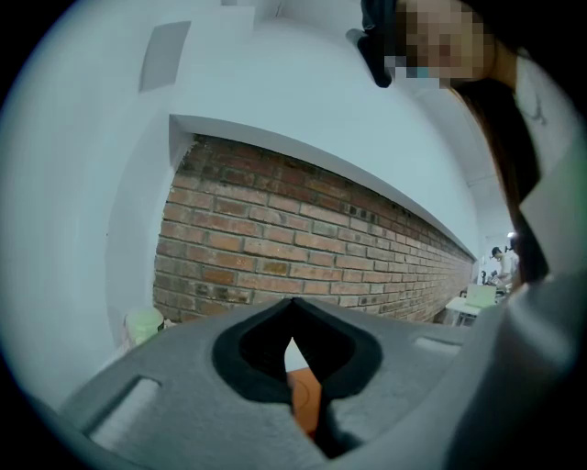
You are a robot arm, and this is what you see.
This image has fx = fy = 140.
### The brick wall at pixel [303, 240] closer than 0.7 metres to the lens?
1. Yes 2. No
1

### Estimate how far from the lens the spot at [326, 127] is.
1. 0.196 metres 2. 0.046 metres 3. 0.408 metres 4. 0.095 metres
3

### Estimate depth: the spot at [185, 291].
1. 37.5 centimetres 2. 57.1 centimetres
1

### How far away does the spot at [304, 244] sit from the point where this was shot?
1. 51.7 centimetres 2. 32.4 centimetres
1

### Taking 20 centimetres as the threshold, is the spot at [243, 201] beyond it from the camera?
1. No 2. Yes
2

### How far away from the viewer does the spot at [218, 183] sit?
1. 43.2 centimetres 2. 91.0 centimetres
1

